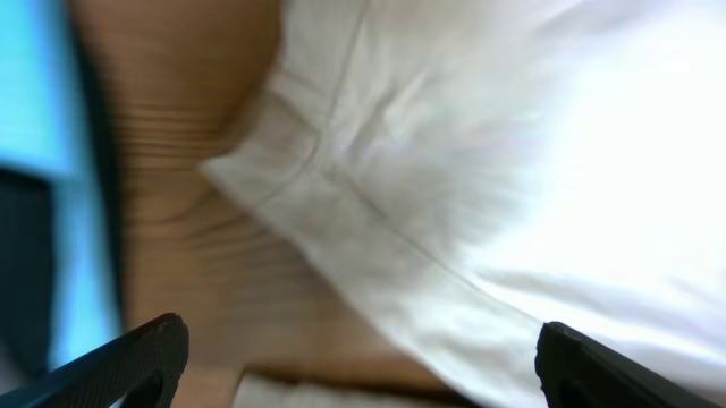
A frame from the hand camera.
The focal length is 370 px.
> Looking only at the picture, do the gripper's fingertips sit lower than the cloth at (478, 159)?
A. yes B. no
A. yes
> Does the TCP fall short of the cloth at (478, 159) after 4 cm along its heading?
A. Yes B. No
A. Yes
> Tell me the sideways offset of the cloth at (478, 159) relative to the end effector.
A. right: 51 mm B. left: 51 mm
A. right: 51 mm
